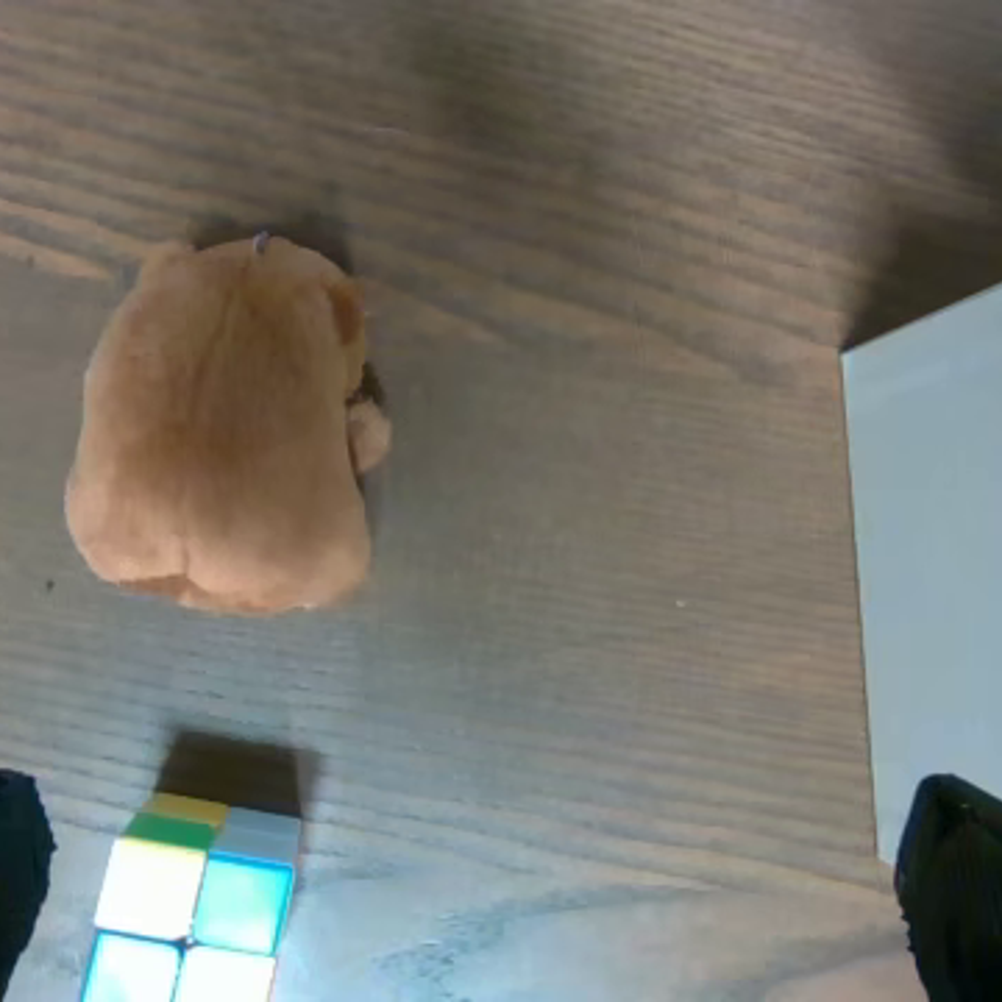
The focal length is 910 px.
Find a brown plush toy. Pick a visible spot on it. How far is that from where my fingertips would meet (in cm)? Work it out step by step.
Where the fingertips would meet: pixel (453, 823), depth ≈ 9.5 cm
Brown plush toy: pixel (224, 421), depth ≈ 22.6 cm
Ahead = object depth - fingertip depth = 22.6 - 9.5 = 13.1 cm
Right of the fingertips ≈ -5.9 cm
Down from the fingertips ≈ -5.4 cm
Total distance = √(ahead² + right² + down²) = √(13.1² + (-5.9)² + (-5.4)²) = 15.3 cm
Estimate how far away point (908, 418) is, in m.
0.300
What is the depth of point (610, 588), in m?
0.321
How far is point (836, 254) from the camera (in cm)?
34.1
